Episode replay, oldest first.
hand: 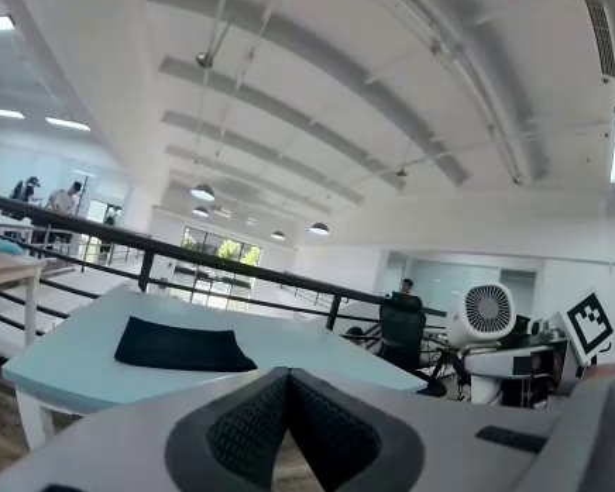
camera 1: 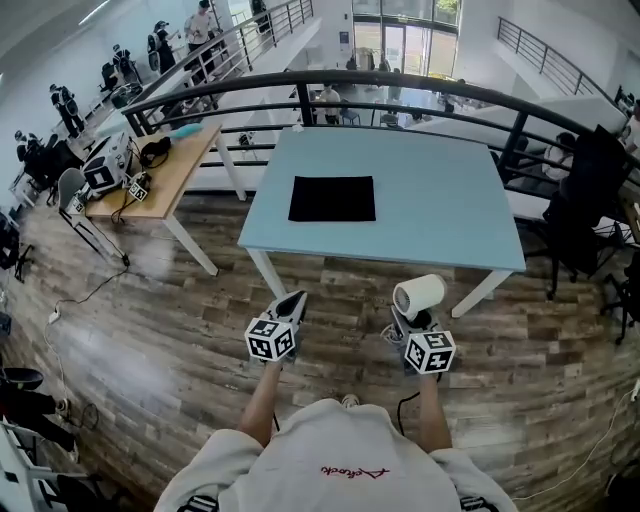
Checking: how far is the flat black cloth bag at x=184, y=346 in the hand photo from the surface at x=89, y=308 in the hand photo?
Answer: Estimated: 0.38 metres.
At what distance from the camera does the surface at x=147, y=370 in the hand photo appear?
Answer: Maybe 0.34 metres.
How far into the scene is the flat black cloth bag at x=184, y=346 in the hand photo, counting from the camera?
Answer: The camera is 0.50 metres from the flat black cloth bag at x=184, y=346 in the hand photo.
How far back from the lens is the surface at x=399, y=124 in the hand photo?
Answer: Approximately 3.00 metres.
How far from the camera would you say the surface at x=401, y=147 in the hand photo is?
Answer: The surface at x=401, y=147 in the hand photo sits about 3.85 metres away.
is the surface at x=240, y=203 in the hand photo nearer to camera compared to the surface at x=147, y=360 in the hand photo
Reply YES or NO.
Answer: NO
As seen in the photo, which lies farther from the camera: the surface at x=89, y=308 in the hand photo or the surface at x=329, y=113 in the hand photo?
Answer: My answer is the surface at x=329, y=113 in the hand photo.
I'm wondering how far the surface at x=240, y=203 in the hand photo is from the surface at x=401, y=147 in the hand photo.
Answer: ~4.72 metres
